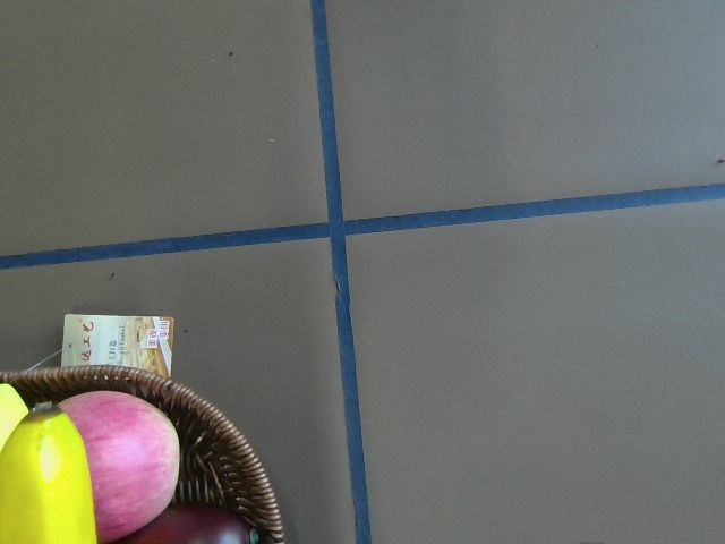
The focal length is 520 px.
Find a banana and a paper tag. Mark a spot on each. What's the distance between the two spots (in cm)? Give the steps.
Banana: at (47, 495), depth ≈ 23.4 cm
Paper tag: at (125, 340), depth ≈ 35.3 cm
Gap in the image plane ≈ 5.7 cm
Depth gap = 35.3 - 23.4 = 11.9 cm
Distance = sqrt(gap in the image plane^2 + depth gap^2) = sqrt(5.7^2 + 11.9^2) = 13.2 cm
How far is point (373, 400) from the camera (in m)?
0.35
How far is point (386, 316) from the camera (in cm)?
35.4
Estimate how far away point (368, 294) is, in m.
0.35
